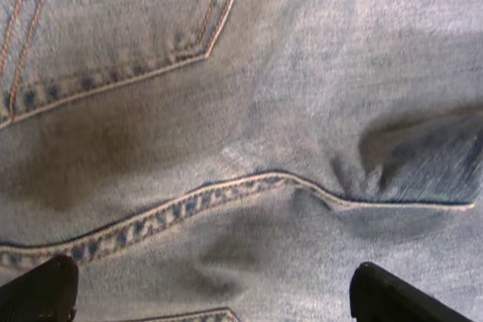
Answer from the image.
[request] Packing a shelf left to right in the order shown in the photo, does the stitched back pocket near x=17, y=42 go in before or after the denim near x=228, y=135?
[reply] before
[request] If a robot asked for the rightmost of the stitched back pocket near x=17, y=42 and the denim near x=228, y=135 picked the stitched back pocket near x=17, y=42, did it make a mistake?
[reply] yes
